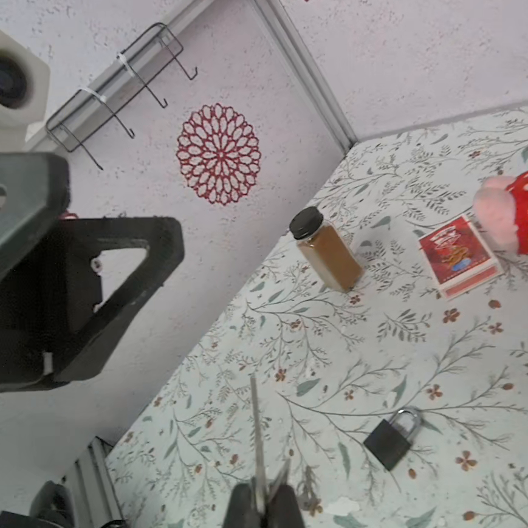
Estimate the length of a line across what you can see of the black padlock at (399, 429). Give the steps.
True size ~ 5.3 cm
Opposite edges: (375, 457), (418, 409)
Size in pixels = sqrt((418 - 375)**2 + (457 - 409)**2) = 64 px
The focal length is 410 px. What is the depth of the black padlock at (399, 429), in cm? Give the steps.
Depth = focal length * true size / size in pixels = 410 * 5.3 / 64 = 34.0 cm
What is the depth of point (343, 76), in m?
0.780
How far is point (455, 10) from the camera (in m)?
0.563
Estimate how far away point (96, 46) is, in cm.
63.0
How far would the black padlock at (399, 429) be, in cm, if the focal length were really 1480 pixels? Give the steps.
Depth = focal length * true size / size in pixels = 1480 * 5.3 / 64 = 122.6 cm
